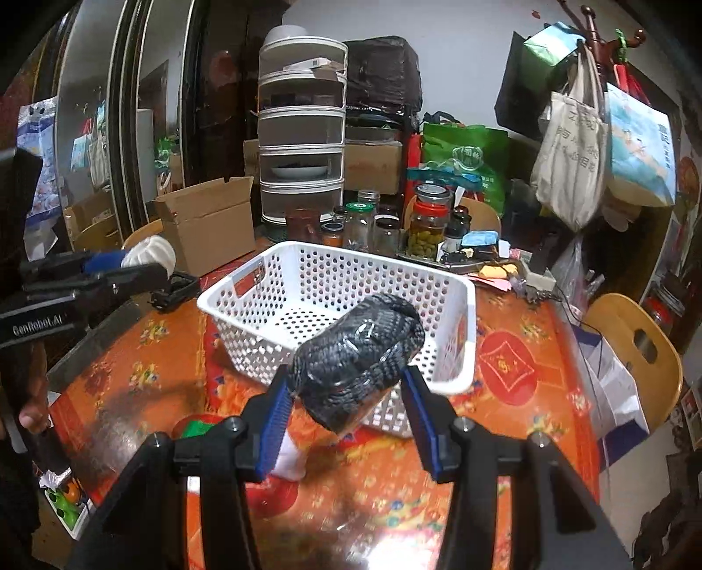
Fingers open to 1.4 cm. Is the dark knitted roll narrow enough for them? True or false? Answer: false
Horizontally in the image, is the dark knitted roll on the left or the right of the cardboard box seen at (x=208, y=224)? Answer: right
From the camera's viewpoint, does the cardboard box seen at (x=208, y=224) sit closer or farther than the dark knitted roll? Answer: farther
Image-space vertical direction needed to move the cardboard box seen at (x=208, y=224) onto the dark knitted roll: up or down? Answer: down
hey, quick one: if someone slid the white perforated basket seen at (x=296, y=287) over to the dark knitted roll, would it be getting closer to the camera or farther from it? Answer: closer
